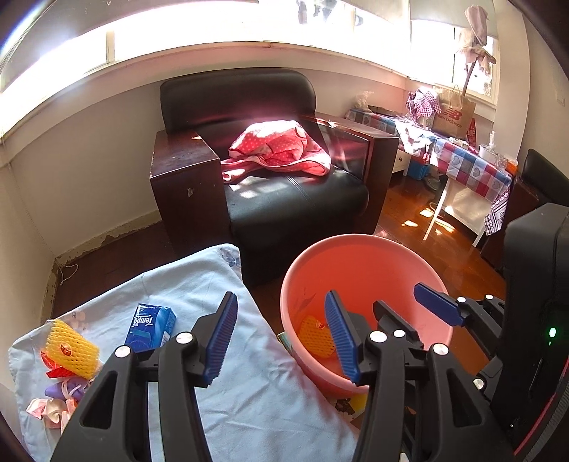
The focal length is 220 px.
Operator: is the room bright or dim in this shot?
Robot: it's fairly bright, with daylight coming in through the windows.
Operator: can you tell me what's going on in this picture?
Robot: black gripper fingers are over a table with a pale blue cloth, a pinkish-red tub and some small colourful fabric items, with a black armchair holding a red and white cloth behind.
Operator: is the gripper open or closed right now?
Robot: it looks open, with its black fingers spread apart.
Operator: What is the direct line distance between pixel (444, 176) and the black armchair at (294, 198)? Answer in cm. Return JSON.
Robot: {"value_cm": 159.0}
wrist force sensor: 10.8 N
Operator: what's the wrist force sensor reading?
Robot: it's reading 10.8 N.
